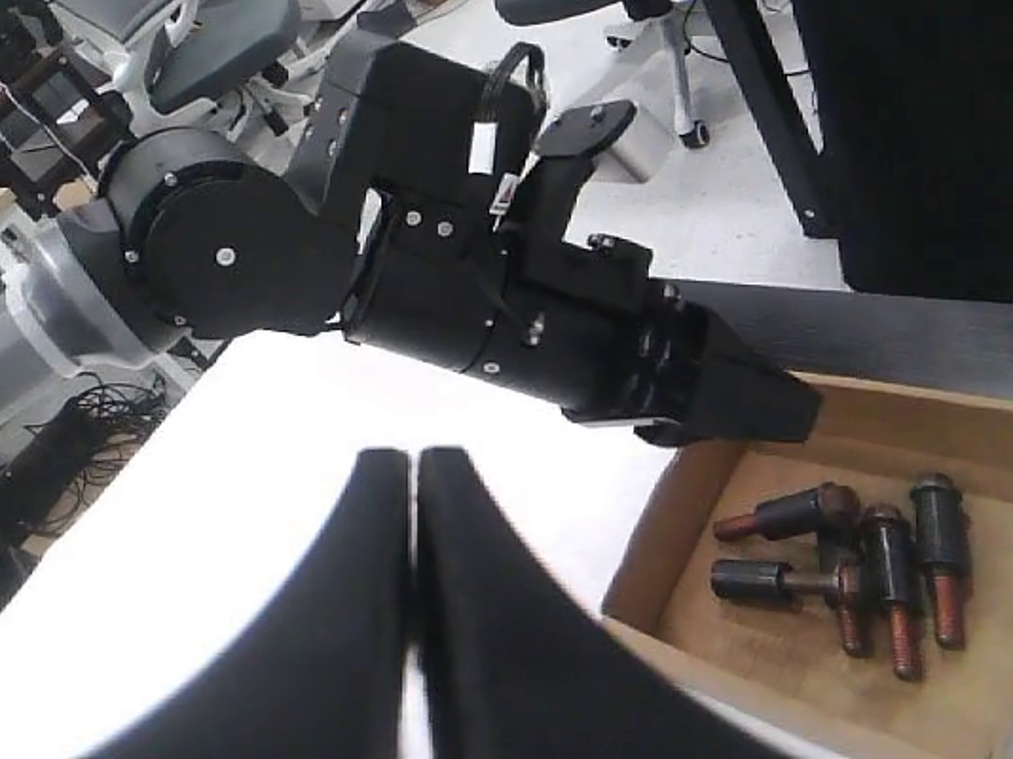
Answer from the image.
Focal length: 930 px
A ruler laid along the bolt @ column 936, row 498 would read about 0.074 meters.
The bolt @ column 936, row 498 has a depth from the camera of 0.406 meters.
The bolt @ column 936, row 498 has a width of 0.020 meters.
